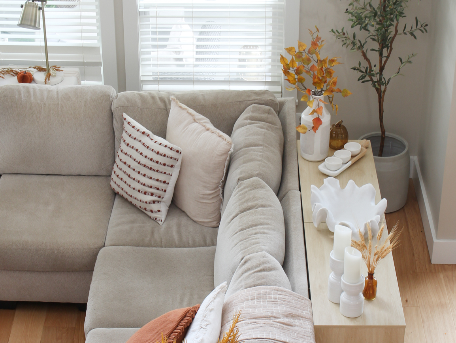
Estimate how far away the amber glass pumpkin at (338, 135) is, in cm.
333.0
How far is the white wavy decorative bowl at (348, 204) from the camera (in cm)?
277.0
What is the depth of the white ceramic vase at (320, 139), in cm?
315.4
